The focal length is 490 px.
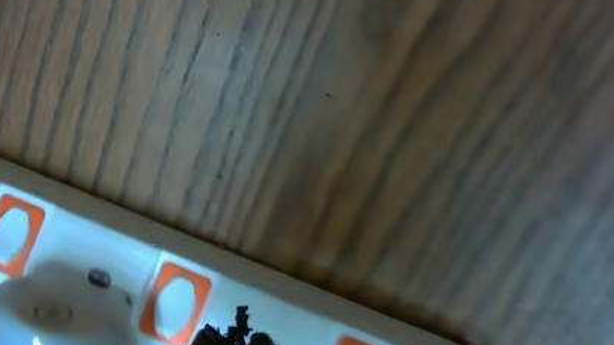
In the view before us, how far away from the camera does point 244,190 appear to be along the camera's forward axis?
0.15m

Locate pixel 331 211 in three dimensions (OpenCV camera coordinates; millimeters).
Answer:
(7, 12, 149)

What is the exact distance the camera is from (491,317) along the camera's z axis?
0.499 feet

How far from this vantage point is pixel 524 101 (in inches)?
5.46

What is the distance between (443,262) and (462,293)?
0.43 inches

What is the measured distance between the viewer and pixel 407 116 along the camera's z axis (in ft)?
0.46

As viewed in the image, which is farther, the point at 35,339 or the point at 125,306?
the point at 125,306

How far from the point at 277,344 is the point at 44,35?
0.381 ft

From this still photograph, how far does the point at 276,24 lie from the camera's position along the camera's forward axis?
138 mm

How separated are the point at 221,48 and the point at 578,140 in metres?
0.10

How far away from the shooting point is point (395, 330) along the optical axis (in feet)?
0.47

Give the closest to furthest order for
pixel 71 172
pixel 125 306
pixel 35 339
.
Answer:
pixel 35 339 → pixel 125 306 → pixel 71 172

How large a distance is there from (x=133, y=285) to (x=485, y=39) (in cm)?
11.7

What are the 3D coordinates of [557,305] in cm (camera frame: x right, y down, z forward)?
(7.1, 3.8, 15.0)

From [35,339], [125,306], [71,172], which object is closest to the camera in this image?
[35,339]

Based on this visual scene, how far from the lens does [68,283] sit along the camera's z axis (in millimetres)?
128

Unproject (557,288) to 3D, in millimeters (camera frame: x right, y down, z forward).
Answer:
(71, 33, 149)

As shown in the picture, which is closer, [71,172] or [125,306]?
[125,306]

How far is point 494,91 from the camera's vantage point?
0.14 metres

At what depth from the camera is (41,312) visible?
11.0 centimetres

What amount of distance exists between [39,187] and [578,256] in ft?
0.52

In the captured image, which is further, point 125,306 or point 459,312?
point 459,312

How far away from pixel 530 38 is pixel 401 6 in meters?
0.03
